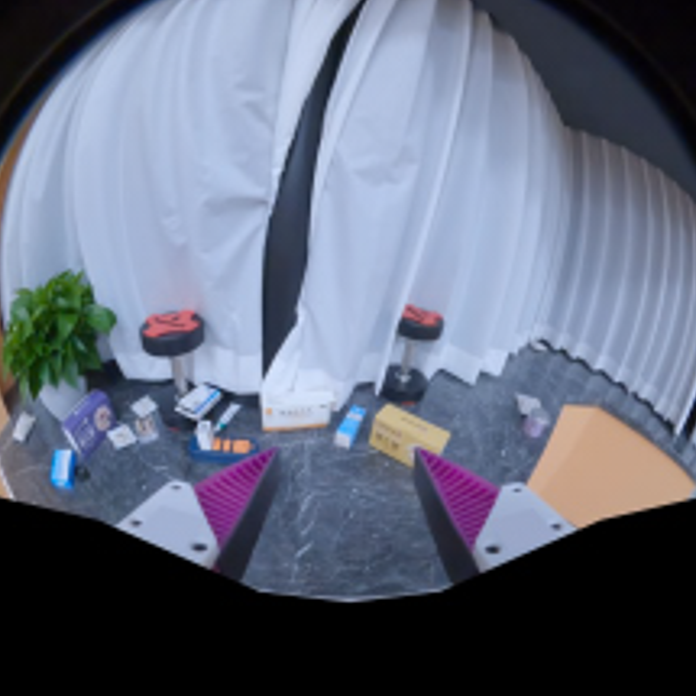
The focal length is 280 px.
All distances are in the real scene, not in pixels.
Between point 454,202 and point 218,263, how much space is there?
63.0 centimetres

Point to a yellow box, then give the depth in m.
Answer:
(409, 435), 0.597 m

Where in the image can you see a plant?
[56,325]

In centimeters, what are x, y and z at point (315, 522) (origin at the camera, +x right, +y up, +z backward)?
(-6.2, -33.3, -46.3)

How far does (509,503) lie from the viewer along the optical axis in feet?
0.27

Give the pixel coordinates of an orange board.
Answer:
(610, 464)

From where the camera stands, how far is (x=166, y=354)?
507 millimetres

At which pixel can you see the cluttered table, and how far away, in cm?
(344, 542), 43.0 cm

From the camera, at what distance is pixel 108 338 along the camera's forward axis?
0.56 meters

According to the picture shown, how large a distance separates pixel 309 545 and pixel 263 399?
14.25 inches

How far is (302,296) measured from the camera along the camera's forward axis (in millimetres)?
634

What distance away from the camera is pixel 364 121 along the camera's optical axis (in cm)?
41.7

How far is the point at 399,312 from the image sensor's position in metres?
0.73

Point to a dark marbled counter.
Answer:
[344,503]

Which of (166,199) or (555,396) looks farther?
(555,396)

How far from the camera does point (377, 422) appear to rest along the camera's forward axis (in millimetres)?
639

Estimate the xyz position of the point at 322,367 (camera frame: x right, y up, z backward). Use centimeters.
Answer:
(-6.5, -4.8, -70.6)

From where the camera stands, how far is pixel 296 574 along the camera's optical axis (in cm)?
35.3

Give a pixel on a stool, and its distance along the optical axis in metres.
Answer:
(173, 341), 0.506 metres

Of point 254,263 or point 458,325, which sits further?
point 458,325

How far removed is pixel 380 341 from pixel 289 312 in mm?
275

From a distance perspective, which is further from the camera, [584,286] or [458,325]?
[584,286]

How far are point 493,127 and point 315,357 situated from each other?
88.7cm
